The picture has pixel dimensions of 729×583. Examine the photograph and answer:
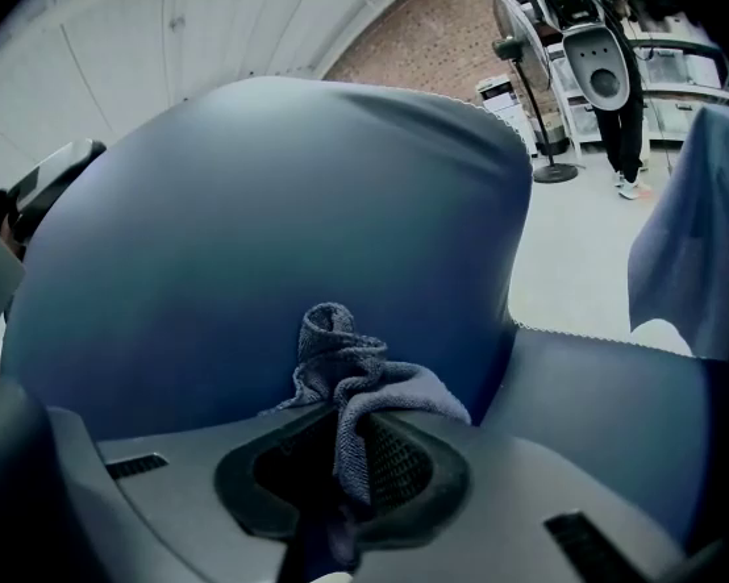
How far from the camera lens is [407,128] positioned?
0.144m

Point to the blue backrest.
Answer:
(250,225)

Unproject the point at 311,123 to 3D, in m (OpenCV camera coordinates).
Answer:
(-0.032, -0.110, 0.106)

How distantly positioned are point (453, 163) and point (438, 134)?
29 millimetres

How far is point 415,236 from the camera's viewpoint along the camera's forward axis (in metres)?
0.152

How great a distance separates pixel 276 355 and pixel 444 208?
16.2 centimetres

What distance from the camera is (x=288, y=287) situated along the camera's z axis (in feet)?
0.351

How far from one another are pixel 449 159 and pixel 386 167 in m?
0.056

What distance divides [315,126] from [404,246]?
0.344ft

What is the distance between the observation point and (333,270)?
113 millimetres

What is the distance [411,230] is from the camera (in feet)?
0.496

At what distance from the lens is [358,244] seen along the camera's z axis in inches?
5.85

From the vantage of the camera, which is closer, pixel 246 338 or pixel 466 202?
pixel 246 338

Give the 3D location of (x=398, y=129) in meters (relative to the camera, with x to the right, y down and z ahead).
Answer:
(0.030, -0.137, 0.144)

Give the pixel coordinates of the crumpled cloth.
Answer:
(350, 371)

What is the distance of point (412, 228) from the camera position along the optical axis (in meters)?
0.151

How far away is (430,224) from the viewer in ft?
0.498
